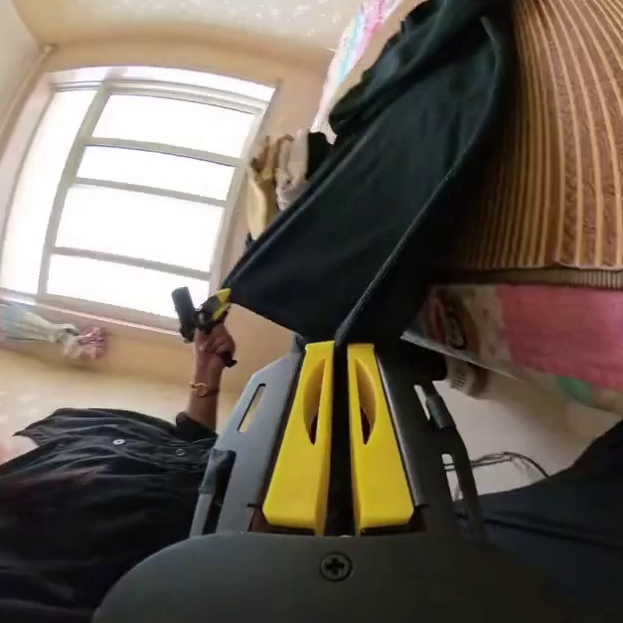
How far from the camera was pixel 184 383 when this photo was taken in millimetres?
2229

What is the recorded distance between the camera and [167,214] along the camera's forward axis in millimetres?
2009

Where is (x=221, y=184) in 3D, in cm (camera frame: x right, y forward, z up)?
(-70.9, 203.3, 100.1)

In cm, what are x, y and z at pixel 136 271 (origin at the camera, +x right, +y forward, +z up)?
(-142.5, 204.5, 36.0)

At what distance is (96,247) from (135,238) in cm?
38.2

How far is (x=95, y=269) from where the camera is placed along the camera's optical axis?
1971 millimetres

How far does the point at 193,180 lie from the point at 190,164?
137 millimetres

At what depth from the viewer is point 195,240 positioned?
2.08m

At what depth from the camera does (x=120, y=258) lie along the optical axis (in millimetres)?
1988

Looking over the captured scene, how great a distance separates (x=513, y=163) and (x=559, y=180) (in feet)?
0.18

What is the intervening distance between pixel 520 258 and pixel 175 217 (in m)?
2.33

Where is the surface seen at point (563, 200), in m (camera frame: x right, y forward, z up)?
(0.182, 0.145, 0.091)

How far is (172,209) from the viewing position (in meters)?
2.01

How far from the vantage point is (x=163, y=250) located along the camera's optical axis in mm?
2059

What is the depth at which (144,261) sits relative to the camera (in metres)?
2.03

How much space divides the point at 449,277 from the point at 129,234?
2.45 meters

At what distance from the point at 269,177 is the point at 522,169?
73.7cm

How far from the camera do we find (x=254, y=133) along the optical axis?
1.85 m
